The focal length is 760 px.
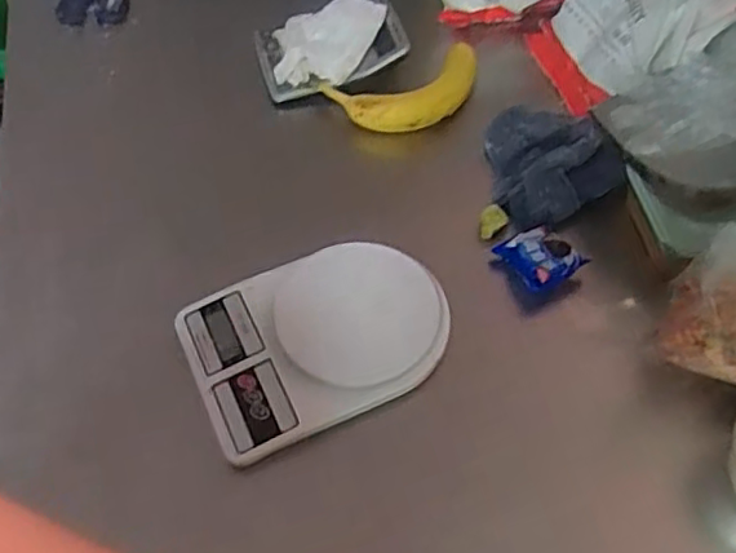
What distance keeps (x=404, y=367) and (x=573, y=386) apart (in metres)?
0.168

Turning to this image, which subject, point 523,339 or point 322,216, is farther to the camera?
point 322,216

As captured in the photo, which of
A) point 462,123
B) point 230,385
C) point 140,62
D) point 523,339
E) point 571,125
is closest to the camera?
point 230,385

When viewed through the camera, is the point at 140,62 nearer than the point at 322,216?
No

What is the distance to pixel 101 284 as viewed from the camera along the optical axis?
0.844m

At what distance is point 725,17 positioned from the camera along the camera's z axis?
740mm

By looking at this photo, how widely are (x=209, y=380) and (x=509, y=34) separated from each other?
585 mm

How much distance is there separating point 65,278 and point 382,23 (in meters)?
0.457

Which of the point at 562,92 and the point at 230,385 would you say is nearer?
the point at 230,385

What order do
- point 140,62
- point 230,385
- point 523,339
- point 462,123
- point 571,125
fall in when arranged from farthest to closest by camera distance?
1. point 140,62
2. point 462,123
3. point 571,125
4. point 523,339
5. point 230,385

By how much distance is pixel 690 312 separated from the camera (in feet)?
2.025

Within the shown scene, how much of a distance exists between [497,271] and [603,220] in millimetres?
133

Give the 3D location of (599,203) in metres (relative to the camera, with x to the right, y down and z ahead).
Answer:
(0.232, -0.073, 0.765)

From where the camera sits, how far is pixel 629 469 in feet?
2.160

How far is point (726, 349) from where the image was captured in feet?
1.966

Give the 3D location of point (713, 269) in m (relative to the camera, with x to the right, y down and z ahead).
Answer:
(0.252, -0.005, 0.558)

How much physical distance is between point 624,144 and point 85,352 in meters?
0.595

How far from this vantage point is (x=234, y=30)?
1.208m

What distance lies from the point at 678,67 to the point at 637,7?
0.086 meters

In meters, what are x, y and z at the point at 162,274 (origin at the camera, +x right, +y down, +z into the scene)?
(-0.231, -0.002, 0.856)

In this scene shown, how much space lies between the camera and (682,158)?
72.4cm

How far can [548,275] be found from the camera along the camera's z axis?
2.236 feet

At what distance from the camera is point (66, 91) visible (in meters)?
1.162
